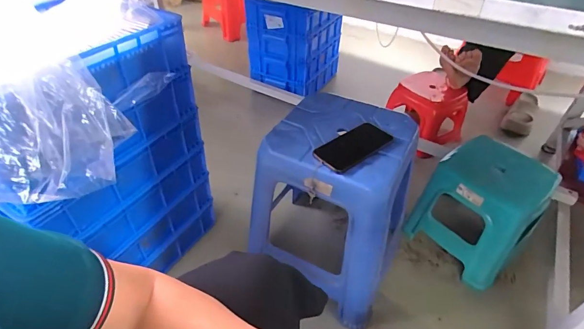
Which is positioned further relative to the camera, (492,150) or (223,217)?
(223,217)

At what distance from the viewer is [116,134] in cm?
55.4

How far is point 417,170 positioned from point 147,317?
1.25m

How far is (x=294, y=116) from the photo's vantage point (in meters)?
0.78

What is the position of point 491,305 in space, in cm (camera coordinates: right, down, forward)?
(51.8, 36.6, 88.2)

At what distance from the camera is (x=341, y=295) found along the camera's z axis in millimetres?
791

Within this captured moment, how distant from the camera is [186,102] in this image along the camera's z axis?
775 mm

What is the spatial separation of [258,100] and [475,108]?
1.08 m

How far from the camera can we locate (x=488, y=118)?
1715mm

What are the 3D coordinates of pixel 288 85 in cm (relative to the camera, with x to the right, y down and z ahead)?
(-1.5, -36.0, 155.1)

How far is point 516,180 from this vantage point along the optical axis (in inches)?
33.57

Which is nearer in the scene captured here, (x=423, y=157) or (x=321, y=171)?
(x=321, y=171)

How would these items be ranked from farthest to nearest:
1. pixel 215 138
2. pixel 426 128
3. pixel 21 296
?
pixel 215 138 → pixel 426 128 → pixel 21 296

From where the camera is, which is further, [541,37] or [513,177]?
[513,177]

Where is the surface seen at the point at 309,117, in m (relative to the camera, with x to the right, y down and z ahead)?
(0.041, -0.107, 0.783)

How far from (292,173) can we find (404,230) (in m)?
0.56

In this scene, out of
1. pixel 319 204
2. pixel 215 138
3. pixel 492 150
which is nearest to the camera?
pixel 492 150

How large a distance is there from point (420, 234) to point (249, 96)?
3.137 feet

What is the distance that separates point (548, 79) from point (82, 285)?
6.517ft

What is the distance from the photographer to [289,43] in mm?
1487

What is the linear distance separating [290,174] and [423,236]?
0.54 metres

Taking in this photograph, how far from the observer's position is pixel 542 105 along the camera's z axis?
144.2 centimetres

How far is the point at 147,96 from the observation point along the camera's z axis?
65.4 cm
